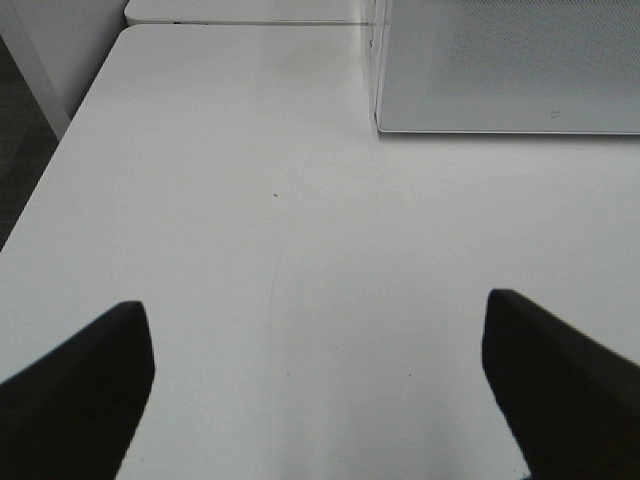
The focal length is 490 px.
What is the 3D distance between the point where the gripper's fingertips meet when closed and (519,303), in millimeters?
48

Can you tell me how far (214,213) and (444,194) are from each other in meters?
0.228

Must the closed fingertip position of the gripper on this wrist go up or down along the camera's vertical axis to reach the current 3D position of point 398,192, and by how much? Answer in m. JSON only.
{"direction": "up", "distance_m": 0.058}

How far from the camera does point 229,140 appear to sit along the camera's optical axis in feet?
1.804

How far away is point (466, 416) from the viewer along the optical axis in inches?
13.94

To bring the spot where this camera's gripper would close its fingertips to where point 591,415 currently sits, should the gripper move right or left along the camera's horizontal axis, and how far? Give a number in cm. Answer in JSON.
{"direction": "right", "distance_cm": 4.3}

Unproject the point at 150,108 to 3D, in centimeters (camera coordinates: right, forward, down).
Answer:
(-19.9, 58.9, -13.0)

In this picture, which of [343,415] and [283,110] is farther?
[283,110]

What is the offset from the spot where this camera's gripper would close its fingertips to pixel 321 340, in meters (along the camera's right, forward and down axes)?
(0.003, 0.273, 0.066)

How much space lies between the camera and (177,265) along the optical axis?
44.2 centimetres

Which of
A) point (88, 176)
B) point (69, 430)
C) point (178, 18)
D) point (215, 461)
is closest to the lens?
point (69, 430)

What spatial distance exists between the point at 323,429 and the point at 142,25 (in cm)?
61.3

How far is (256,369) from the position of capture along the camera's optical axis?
37.9cm

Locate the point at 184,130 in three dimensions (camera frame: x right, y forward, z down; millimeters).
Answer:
(-152, 563, -100)

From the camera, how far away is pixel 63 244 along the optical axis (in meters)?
0.460

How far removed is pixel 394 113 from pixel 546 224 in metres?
0.181

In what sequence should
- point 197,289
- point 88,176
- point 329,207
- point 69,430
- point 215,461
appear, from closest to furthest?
point 69,430 < point 215,461 < point 197,289 < point 329,207 < point 88,176

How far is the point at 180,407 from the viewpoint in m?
0.361

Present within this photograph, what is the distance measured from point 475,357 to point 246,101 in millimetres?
387

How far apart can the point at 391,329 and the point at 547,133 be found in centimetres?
30.0

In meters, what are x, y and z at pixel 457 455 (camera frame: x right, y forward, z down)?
(0.095, 0.338, 0.161)

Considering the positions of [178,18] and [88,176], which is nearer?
[88,176]

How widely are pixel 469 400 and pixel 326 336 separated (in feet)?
0.378

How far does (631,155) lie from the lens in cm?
52.1

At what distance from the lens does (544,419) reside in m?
0.095

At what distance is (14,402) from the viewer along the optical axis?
7.7cm

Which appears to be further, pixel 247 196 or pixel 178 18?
pixel 178 18
